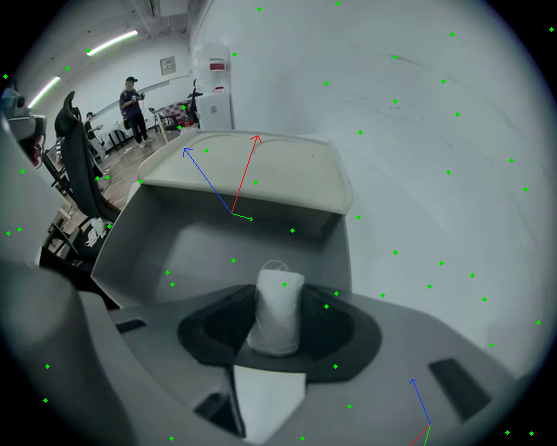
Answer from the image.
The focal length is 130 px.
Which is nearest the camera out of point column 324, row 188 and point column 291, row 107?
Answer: point column 324, row 188
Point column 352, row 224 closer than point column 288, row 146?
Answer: no
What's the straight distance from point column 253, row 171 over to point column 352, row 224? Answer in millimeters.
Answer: 160
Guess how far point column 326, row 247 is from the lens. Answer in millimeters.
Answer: 130
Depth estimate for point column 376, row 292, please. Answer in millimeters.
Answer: 125
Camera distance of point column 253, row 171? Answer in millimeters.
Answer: 114
